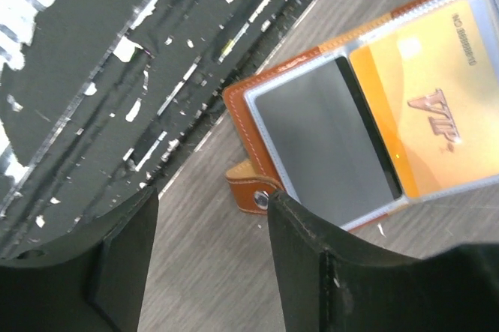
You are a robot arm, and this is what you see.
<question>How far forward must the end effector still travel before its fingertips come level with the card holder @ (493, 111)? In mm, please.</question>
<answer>32</answer>
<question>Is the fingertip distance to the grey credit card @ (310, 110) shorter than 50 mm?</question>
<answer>no</answer>
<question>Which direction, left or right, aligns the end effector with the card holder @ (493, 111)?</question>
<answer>right</answer>
